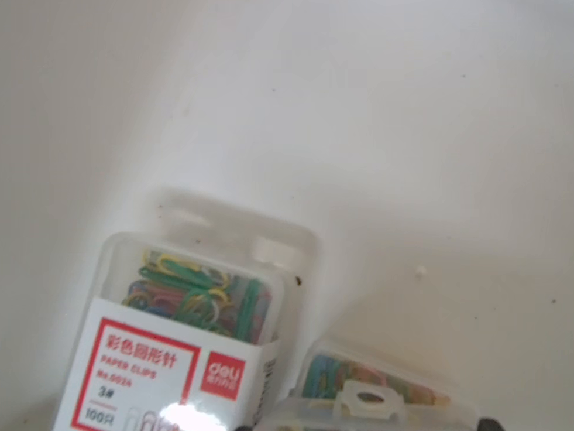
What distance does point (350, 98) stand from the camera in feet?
0.428

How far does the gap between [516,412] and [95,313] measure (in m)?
0.131

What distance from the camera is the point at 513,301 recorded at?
0.386 feet

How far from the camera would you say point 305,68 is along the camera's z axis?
0.133 meters

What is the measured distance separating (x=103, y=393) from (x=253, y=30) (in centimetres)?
11.2

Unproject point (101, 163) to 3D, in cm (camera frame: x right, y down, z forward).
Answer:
(-5.7, -1.5, 13.8)

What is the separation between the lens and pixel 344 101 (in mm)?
131

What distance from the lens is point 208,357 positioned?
0.113m

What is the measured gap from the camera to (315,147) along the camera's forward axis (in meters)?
0.131

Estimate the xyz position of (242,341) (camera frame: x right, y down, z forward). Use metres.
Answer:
(-0.011, 0.033, 0.114)

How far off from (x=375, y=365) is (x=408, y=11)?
11.0cm

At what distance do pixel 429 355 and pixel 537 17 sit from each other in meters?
0.112

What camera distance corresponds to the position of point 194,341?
0.374ft

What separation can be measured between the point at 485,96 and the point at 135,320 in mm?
126

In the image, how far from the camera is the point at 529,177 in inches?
4.71

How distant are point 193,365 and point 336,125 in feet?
0.264

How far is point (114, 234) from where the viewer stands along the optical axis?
135 millimetres

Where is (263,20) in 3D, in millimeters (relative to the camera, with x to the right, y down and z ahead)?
(-7, -61, 136)
